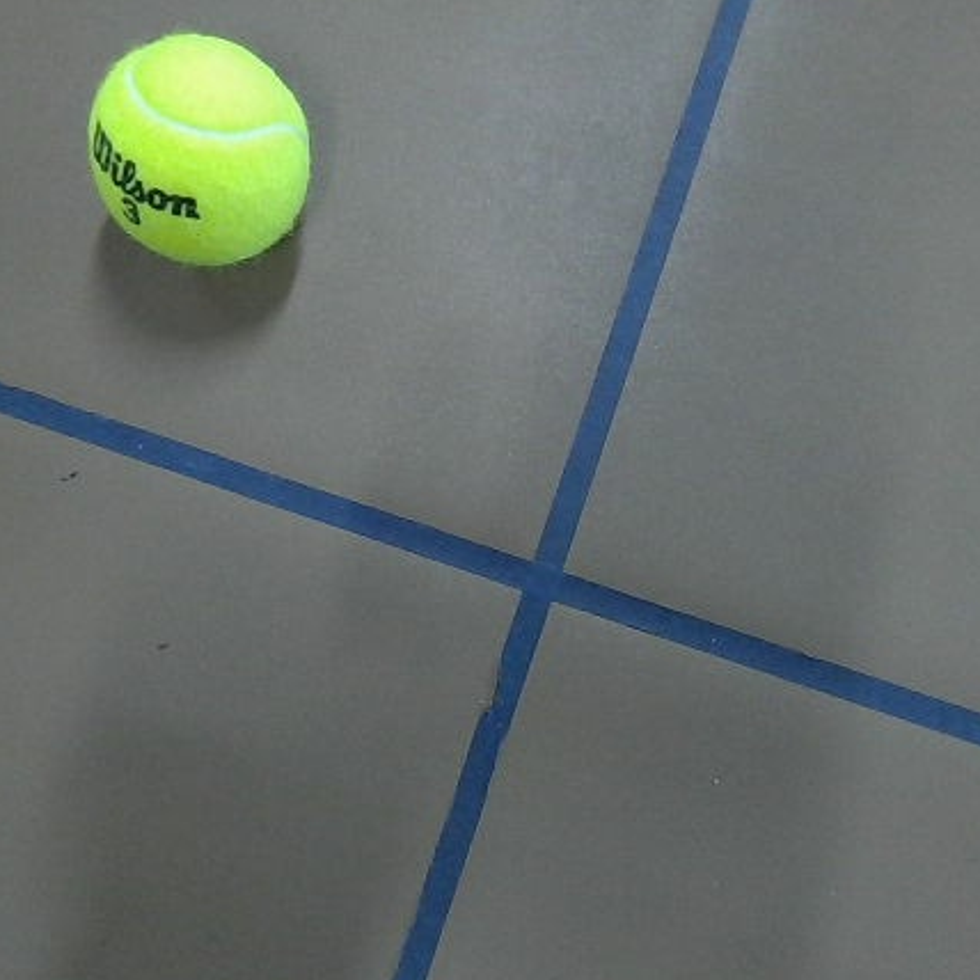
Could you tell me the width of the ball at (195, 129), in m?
Approx. 0.065 metres.
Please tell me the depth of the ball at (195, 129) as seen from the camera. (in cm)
Approx. 30.3 centimetres.
